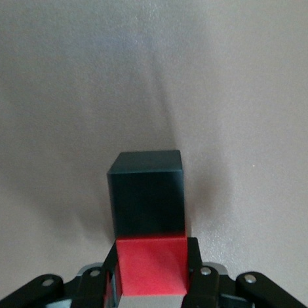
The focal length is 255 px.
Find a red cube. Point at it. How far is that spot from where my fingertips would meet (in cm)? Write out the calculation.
Where the fingertips would meet: pixel (156, 250), depth ≈ 16.4 cm
Red cube: pixel (152, 265), depth ≈ 12.1 cm
Ahead = object depth − fingertip depth = 12.1 − 16.4 = -4.3 cm
Right of the fingertips ≈ 0.1 cm
Down from the fingertips ≈ -0.8 cm
Total distance = √(ahead² + right² + down²) = √((-4.3)² + 0.1² + (-0.8)²) = 4.4 cm
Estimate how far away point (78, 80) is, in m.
0.15
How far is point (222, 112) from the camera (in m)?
0.15
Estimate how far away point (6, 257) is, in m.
0.16
